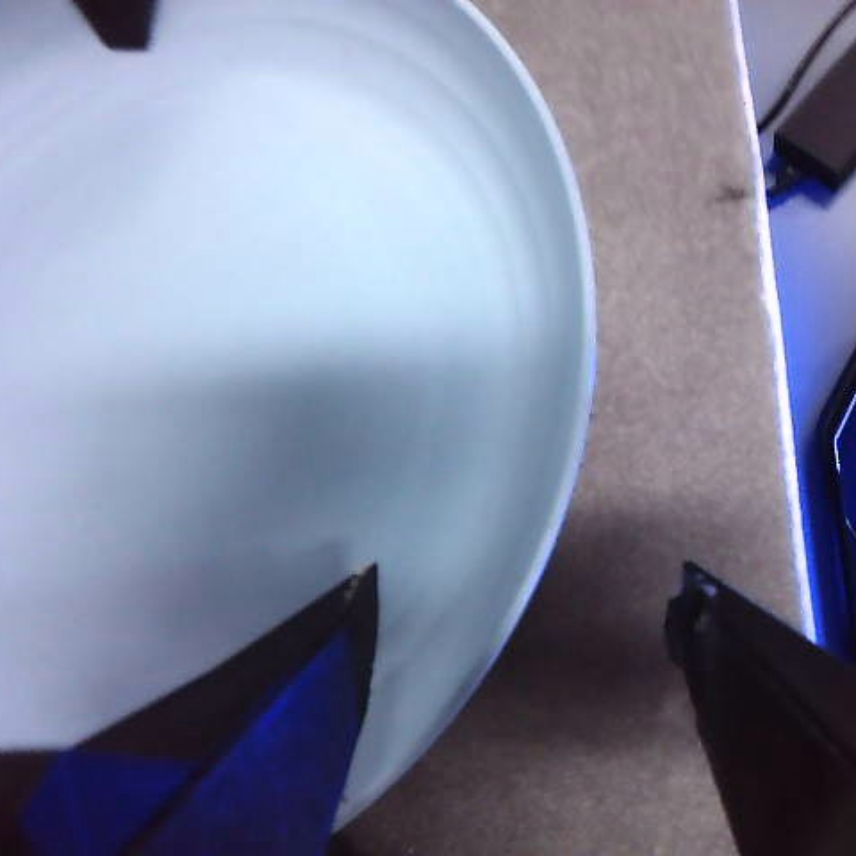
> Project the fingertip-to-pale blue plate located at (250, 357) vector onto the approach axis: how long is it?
0.074 metres
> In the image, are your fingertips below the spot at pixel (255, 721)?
no
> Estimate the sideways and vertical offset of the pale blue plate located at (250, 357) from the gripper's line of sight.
left: 0.067 metres / up: 0.020 metres
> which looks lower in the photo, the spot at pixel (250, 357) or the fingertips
the fingertips
